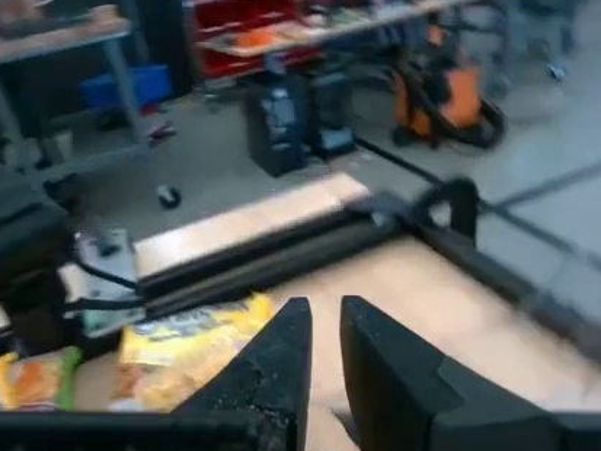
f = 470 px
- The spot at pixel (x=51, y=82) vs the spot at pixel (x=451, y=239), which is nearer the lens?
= spot at pixel (x=451, y=239)
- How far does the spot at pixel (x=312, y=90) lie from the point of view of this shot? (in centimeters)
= 270
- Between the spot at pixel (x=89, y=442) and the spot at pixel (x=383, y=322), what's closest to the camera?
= spot at pixel (x=89, y=442)
